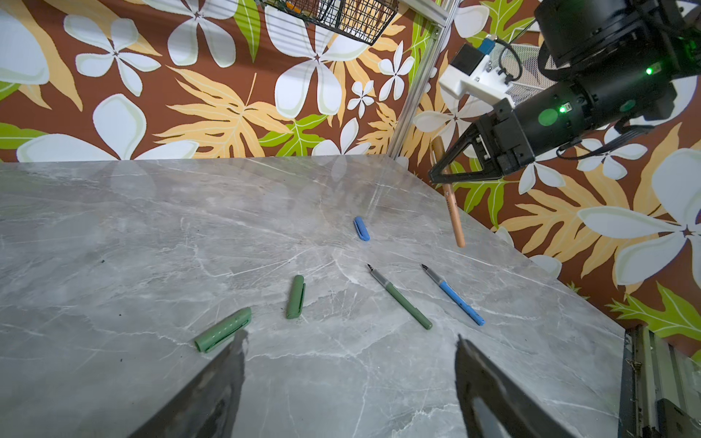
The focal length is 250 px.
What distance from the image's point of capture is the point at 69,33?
32.0cm

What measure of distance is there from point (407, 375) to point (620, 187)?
0.573m

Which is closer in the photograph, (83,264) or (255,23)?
(83,264)

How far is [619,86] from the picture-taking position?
21.2cm

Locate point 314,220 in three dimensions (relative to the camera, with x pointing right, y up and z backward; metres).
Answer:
(-0.063, -0.006, -0.455)

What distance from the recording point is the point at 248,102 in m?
0.503

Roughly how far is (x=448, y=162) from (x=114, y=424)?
38.8cm

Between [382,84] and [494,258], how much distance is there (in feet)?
1.688

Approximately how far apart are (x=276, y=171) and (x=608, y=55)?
0.516 metres

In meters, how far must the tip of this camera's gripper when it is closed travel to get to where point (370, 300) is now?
0.266

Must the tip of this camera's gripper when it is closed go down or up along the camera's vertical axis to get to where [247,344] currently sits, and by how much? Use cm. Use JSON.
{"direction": "down", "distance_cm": 7.5}

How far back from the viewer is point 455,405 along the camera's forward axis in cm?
27.5

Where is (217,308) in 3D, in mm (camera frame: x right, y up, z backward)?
(-149, -97, -277)

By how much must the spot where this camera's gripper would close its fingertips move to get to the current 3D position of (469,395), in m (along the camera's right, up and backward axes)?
(0.042, -0.006, 0.011)

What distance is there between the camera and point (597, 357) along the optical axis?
0.401 m

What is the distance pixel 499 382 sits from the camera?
0.073 metres

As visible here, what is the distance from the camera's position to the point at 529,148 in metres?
0.231

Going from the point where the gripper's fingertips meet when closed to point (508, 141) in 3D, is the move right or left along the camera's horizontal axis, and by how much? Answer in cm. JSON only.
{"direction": "right", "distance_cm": 15.6}

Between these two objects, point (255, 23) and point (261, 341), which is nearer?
point (261, 341)

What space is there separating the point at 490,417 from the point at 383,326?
265mm

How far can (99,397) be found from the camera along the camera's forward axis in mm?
196

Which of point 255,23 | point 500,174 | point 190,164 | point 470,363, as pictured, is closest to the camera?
point 470,363

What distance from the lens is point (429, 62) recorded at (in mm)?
730

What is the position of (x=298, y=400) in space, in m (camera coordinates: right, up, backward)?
(-0.049, -0.164, -0.234)

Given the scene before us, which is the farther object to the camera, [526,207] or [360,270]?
[526,207]

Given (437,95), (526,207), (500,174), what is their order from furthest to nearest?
(437,95), (526,207), (500,174)

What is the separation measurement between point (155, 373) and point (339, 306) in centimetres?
19.5
